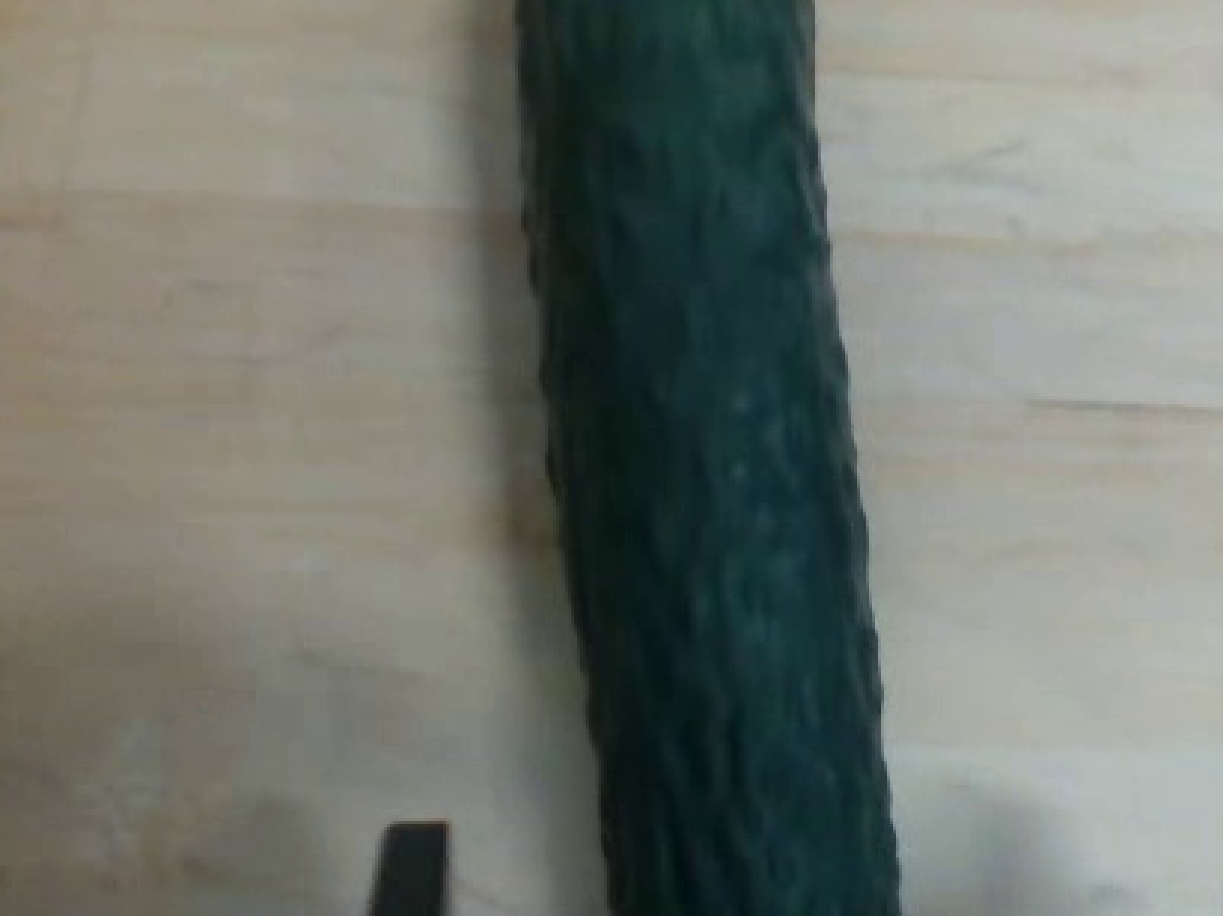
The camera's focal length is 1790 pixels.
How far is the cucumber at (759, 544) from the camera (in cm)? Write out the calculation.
Real size ≈ 3.6 cm
Edges: (566, 566), (864, 533)
Size in the image = √((864 − 566)² + (566 − 533)²) = 300 px
Depth = focal length × real size ÷ size in the image = 1790 × 3.6 ÷ 300 = 21.5 cm
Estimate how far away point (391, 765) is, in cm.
23.3
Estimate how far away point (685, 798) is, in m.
0.202
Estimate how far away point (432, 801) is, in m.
0.231
